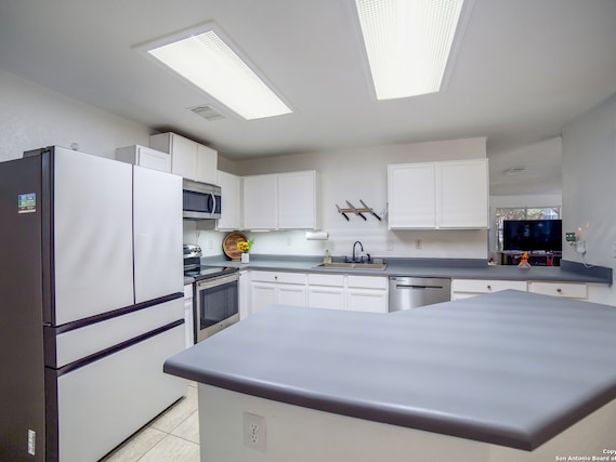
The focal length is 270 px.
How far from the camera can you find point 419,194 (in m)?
3.27

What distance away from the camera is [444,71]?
6.27ft

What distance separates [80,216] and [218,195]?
1.91m

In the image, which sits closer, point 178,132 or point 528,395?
point 528,395

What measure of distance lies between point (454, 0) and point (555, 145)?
3.52 meters

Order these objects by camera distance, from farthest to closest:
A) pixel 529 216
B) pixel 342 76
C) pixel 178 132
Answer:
pixel 529 216
pixel 178 132
pixel 342 76

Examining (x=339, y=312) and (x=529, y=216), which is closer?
(x=339, y=312)

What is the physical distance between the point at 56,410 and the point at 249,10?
227 cm

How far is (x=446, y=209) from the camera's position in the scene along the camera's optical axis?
3.19 metres

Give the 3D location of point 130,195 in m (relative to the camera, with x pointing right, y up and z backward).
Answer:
(-1.17, 0.24, -1.75)

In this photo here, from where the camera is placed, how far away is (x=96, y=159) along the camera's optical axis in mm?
1570

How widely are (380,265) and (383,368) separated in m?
2.82

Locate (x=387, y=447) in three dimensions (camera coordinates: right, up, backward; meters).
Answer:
(0.21, -0.59, -0.74)

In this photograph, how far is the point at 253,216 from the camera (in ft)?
12.8

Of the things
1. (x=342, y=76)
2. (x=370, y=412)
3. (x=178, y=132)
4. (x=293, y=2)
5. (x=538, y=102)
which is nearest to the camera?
(x=370, y=412)

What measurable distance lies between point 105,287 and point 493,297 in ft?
7.64

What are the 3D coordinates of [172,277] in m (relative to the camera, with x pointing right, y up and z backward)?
(-1.05, -0.36, -2.07)

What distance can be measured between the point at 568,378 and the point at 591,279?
8.40 ft

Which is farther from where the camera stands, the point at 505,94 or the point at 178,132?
the point at 178,132

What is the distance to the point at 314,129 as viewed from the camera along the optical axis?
302 cm

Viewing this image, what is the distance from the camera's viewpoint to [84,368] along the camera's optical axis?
1.47 m

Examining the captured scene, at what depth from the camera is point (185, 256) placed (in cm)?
283

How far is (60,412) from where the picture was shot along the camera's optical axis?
1365 millimetres
